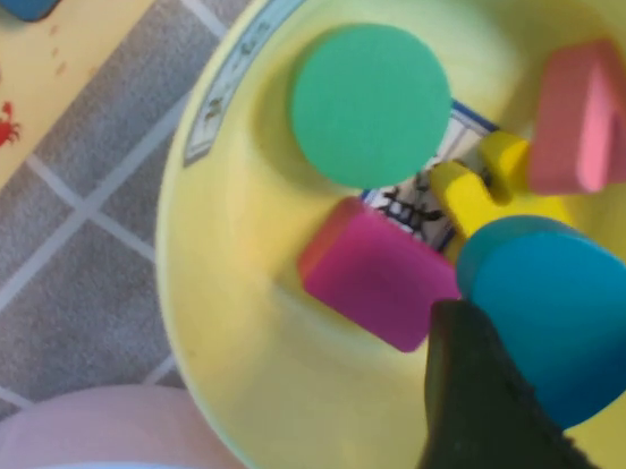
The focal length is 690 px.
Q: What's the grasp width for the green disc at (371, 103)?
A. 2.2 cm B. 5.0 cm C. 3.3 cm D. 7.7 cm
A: C. 3.3 cm
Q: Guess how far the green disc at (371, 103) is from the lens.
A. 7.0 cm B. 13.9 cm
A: B. 13.9 cm
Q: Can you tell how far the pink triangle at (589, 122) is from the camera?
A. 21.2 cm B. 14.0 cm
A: B. 14.0 cm
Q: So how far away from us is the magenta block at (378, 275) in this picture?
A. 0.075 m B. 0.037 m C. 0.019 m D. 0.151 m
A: D. 0.151 m
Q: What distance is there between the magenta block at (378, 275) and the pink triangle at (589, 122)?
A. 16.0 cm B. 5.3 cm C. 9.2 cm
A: B. 5.3 cm
